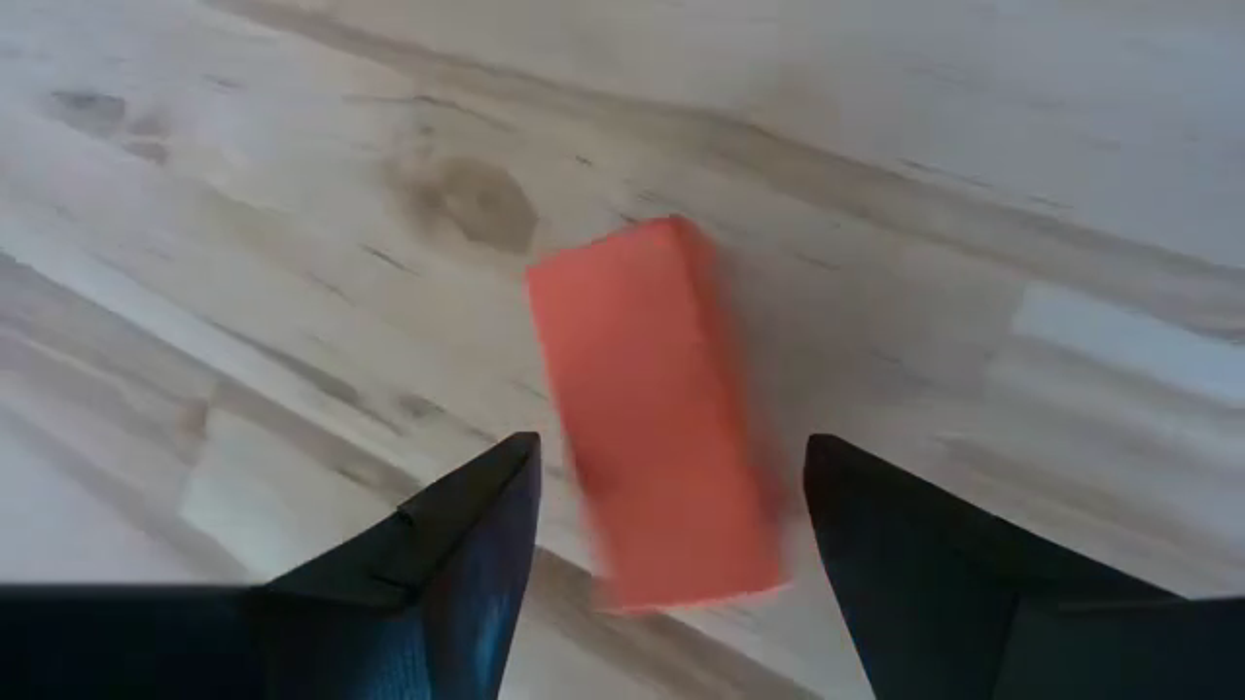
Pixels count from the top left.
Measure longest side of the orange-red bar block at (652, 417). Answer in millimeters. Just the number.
62
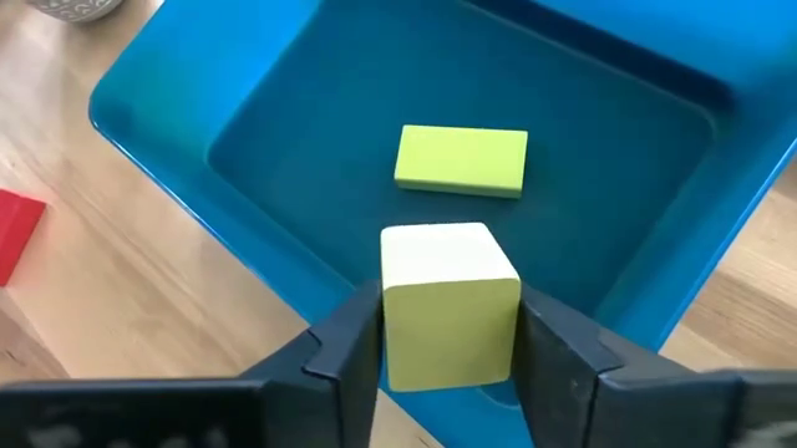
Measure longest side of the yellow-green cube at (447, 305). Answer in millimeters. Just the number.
42
